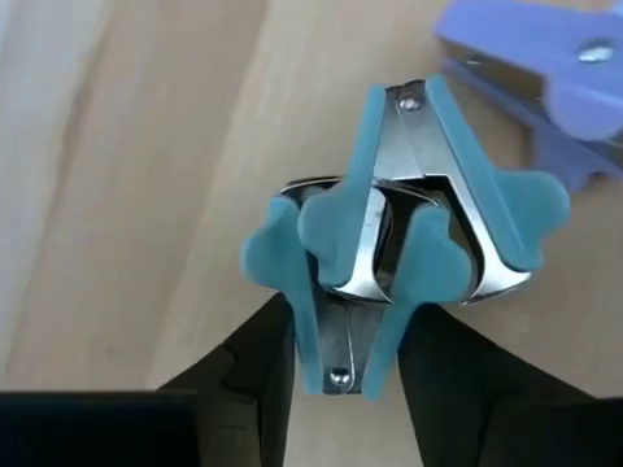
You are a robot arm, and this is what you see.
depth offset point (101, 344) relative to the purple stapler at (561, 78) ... 4.5 cm.
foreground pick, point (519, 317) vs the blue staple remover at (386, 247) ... The blue staple remover at (386, 247).
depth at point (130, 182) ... 12.5 cm.
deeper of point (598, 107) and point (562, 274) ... Point (562, 274).
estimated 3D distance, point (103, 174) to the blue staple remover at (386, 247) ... 9.1 cm.
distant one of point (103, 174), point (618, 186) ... Point (103, 174).
